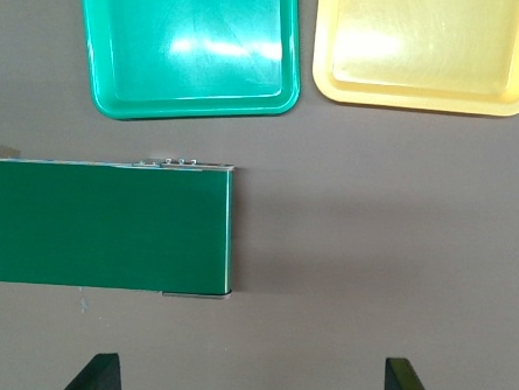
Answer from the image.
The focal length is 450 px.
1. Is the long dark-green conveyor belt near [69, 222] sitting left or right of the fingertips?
left
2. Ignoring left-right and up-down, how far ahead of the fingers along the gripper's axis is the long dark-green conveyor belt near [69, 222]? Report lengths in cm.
37.1
